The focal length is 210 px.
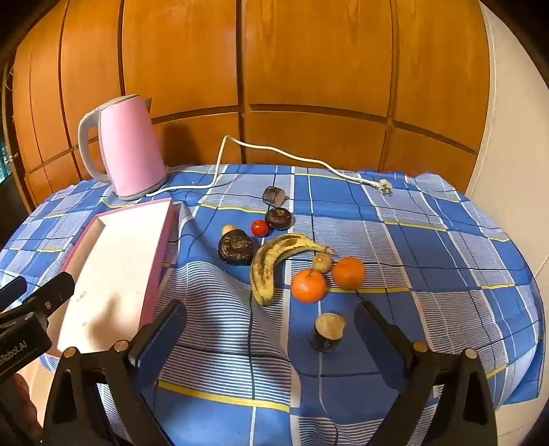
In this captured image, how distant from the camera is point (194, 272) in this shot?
0.776 ft

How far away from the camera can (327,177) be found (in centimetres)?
47.5

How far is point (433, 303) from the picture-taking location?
0.708 ft

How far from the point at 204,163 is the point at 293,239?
421 mm

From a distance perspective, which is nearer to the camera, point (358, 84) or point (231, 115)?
point (358, 84)

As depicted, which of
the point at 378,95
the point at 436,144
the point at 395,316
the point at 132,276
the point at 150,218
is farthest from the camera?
the point at 436,144

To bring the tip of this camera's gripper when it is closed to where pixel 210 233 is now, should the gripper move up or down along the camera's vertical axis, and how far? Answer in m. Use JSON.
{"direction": "up", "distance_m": 0.047}

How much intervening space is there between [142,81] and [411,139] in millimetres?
787

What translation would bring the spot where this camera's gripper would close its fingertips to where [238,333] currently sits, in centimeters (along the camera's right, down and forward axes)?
(-3.0, 4.9, 4.7)

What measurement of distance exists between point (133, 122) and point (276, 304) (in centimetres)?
45.3

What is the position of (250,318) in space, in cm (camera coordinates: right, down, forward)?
(-1.9, 7.4, 18.7)

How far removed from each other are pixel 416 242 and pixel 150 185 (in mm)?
567

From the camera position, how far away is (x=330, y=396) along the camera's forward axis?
14.7cm

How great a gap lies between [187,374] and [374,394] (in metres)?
0.180

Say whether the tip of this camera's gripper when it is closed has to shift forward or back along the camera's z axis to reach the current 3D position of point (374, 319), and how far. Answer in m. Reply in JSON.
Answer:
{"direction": "back", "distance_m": 0.047}

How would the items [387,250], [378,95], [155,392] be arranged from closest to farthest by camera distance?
[155,392] < [387,250] < [378,95]

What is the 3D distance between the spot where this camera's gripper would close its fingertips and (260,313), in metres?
0.096

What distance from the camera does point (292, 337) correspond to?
198 mm

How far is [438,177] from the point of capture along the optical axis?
478 millimetres

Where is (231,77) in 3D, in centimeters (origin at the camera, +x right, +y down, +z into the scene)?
(-9.6, -40.3, 40.2)

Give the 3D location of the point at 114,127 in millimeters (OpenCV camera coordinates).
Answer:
(-330, -239, 309)

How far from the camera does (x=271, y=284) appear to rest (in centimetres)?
22.7

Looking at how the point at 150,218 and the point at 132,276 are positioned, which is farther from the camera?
the point at 150,218

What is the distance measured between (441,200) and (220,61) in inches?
26.90

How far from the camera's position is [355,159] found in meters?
0.514

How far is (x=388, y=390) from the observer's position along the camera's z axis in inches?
5.56

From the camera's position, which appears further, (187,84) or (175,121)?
(175,121)
